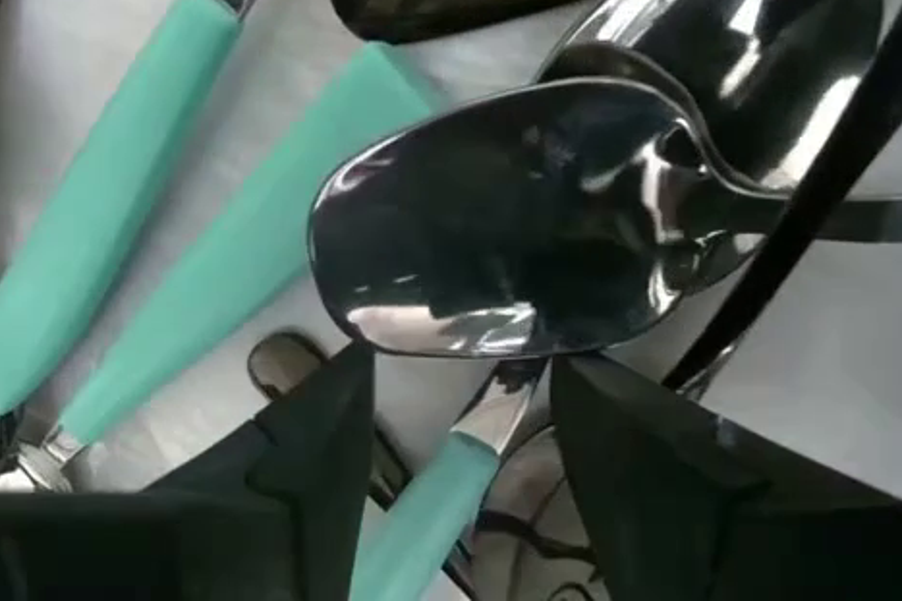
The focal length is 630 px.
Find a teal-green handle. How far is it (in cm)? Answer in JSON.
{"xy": [31, 323], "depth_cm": 12.3}
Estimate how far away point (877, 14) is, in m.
0.07
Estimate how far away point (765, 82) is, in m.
0.07
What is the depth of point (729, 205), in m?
0.08
